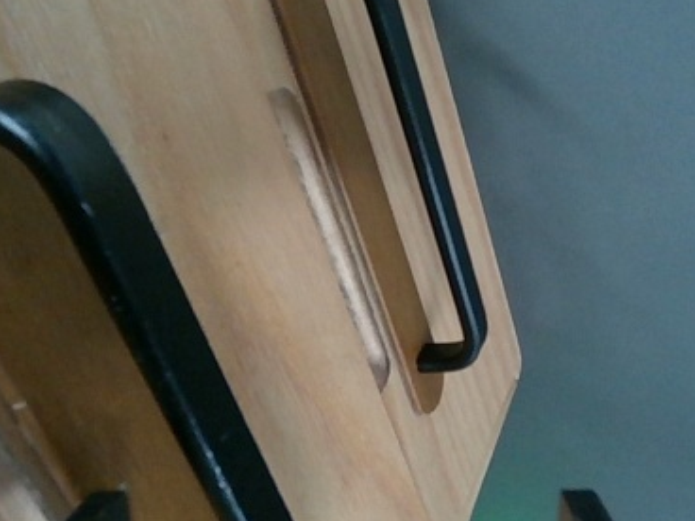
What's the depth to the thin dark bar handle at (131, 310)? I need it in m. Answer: About 0.127m from the camera.
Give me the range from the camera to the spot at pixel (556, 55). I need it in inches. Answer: Roughly 13.8in.
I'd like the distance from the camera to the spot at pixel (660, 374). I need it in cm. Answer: I'd estimate 41.5cm.
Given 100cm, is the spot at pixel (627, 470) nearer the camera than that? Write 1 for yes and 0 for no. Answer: 1
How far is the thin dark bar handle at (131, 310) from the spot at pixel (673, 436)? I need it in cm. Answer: Straight line: 39.7cm.
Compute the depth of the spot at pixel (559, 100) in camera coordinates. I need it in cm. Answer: The spot at pixel (559, 100) sits about 36.0cm away.
